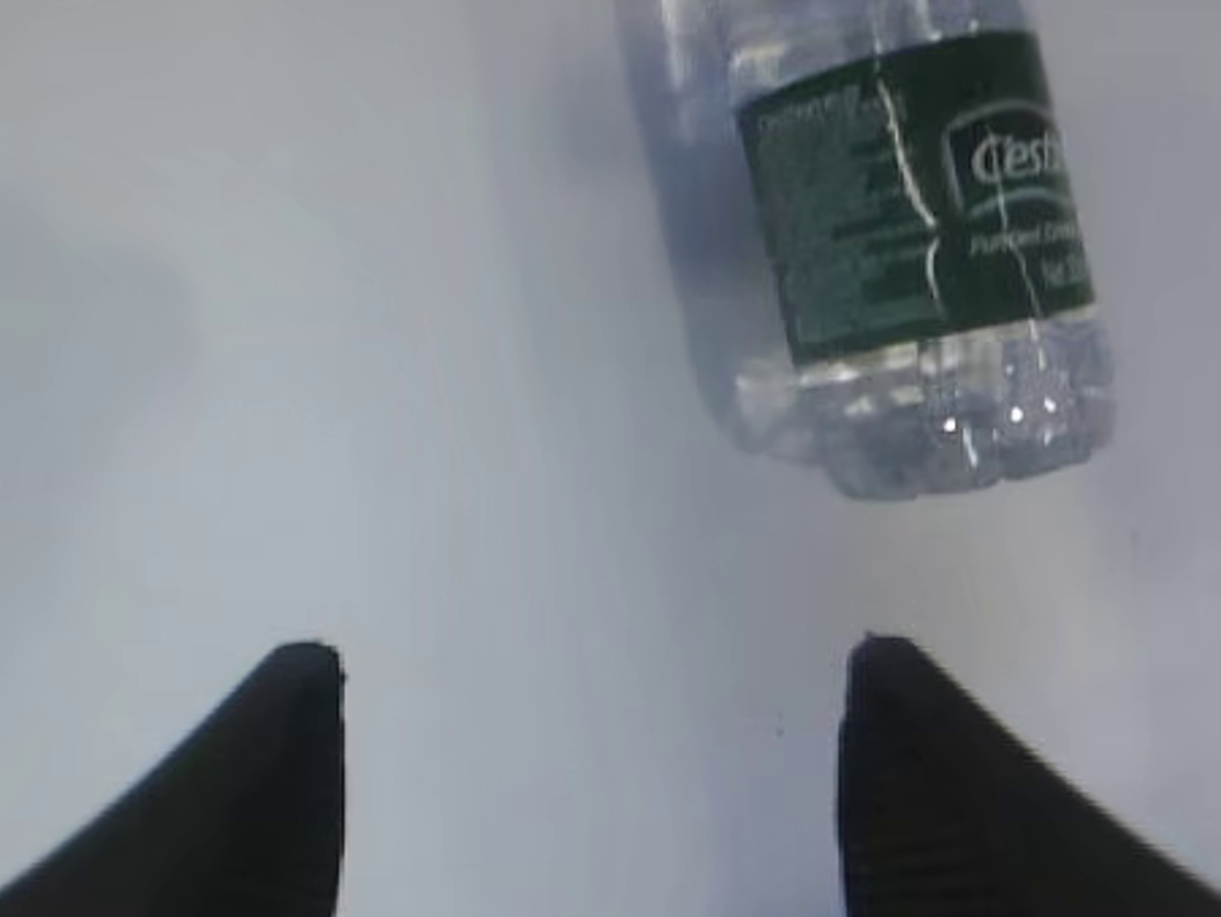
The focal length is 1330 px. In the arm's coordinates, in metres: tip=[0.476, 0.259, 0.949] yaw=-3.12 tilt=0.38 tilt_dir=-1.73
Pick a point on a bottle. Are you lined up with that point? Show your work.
Bottle: at (888, 96)
Going straight down, the gripper lands at: (523, 534)
Offset right in the image ≈ 0.064 m
Offset up in the image ≈ 0.085 m
Image right, in the arm's axes = (cos(yaw), sin(yaw)) = (cos(-3.12), sin(-3.12)) = (-1.000, -0.022)
Image up, in the arm's axes = (-sin(yaw), cos(yaw)) = (0.022, -1.000)
Move = offset right · image right + offset up · image up = 0.064 · (-1.000, -0.022) + 0.085 · (0.022, -1.000) = (-0.062, -0.086) m
Target = tip + move = (0.476, 0.259) + (-0.062, -0.086) = (0.414, 0.173) m
Distance to move = √((-0.062)² + (-0.086)²) = 0.106 m
Lined up (within 0.02 m)? 0.106 ≥ 0.02, so no
